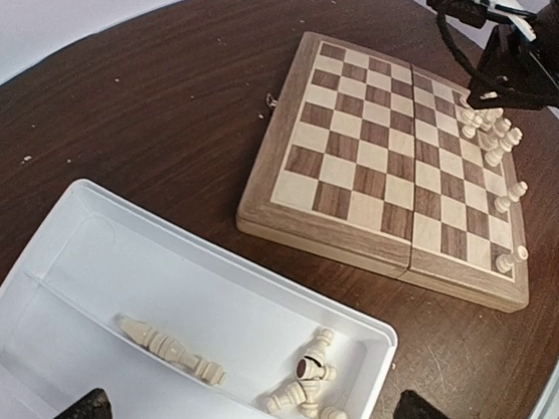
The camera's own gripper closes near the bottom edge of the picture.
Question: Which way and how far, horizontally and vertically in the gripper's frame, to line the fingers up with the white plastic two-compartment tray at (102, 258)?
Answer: The sideways and vertical offset from the gripper's axis to the white plastic two-compartment tray at (102, 258) is 12.3 cm to the left and 3.4 cm down.

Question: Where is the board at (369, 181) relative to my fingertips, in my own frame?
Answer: The fingertips will meet the board after a gripper-frame move of 10.0 cm to the right, 1.7 cm up and 21.4 cm forward.

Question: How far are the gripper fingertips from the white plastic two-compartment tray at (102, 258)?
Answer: Right now, the white plastic two-compartment tray is 20.7 cm from the gripper tips.

